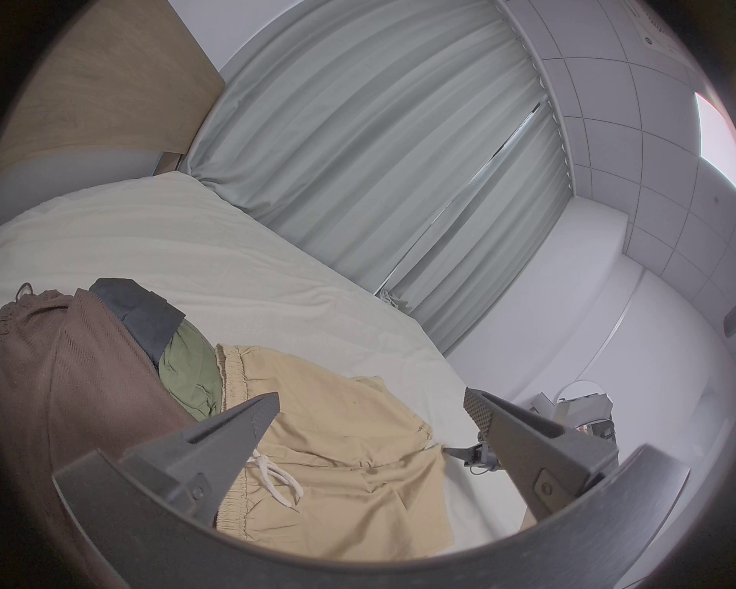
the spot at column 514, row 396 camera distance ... 1.696 meters
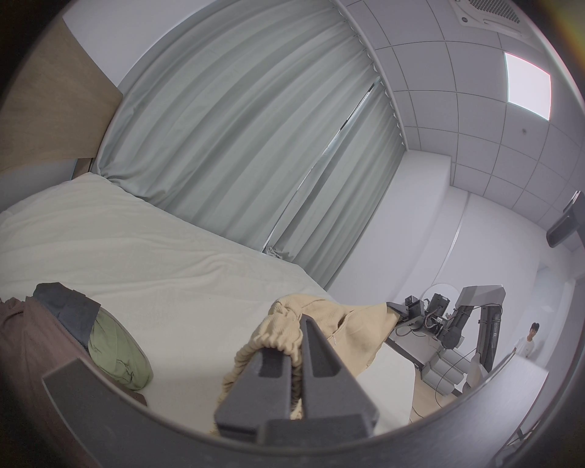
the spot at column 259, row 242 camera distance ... 1.397 meters
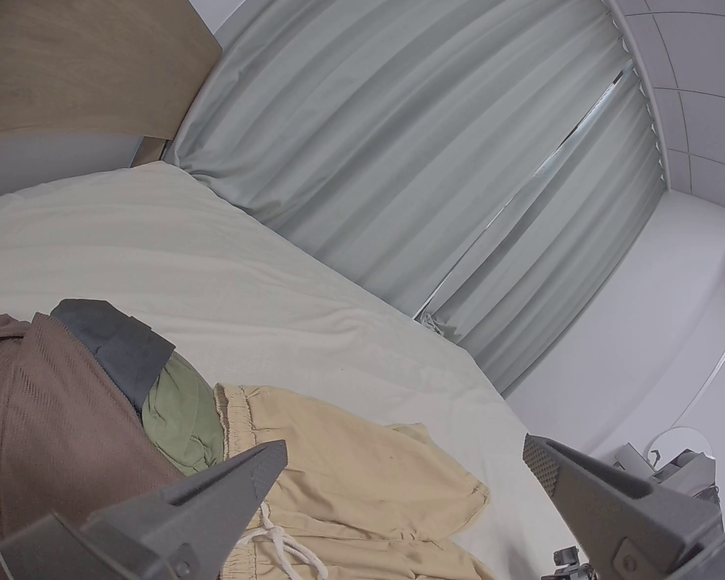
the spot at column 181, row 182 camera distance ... 0.780 meters
